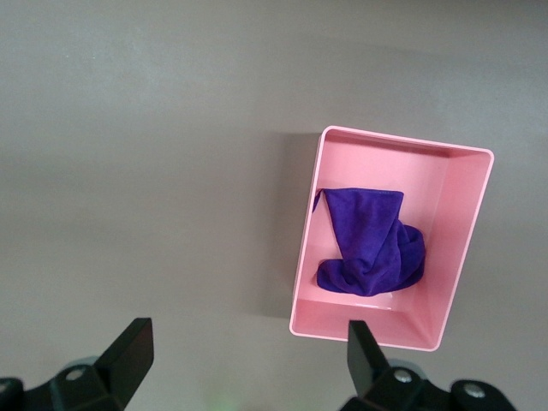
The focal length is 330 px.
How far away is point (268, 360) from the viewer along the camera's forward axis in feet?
2.11

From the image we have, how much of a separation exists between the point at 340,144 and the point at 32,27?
513 mm

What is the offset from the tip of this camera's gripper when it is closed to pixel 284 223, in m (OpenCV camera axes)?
(0.026, -0.030, 0.416)

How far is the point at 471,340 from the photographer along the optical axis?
0.63 metres

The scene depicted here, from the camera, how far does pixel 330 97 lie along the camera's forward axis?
1.741 ft

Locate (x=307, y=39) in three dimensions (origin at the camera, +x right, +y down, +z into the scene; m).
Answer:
(0.049, -0.259, 0.511)

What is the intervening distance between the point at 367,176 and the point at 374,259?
138 mm

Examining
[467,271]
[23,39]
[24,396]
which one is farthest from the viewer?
[467,271]

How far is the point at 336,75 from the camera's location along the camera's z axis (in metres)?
0.52

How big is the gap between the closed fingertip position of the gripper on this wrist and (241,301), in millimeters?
468

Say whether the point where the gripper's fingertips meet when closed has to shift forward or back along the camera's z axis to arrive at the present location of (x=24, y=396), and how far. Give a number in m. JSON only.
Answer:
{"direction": "back", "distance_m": 0.062}

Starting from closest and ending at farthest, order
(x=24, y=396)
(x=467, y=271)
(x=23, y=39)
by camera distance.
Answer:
(x=24, y=396)
(x=23, y=39)
(x=467, y=271)

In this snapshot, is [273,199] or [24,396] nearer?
[24,396]

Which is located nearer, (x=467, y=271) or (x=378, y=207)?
(x=378, y=207)

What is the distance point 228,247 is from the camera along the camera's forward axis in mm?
588

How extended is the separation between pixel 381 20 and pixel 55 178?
23.29 inches

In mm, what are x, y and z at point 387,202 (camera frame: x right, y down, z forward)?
(186, -7, 553)

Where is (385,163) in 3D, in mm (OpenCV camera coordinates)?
(183, -73, 554)

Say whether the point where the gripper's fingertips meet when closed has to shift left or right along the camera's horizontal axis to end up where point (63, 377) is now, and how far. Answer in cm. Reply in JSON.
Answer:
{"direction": "left", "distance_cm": 5.6}

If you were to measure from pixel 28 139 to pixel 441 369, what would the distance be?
33.86 inches

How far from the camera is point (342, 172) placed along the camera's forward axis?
55.8 centimetres

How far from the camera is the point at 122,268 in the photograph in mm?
598

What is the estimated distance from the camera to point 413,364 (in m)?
0.64

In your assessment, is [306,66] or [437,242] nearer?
[306,66]

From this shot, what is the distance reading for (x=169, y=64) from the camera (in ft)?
1.70

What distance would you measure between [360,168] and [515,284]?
1.211 ft

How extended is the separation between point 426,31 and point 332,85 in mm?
164
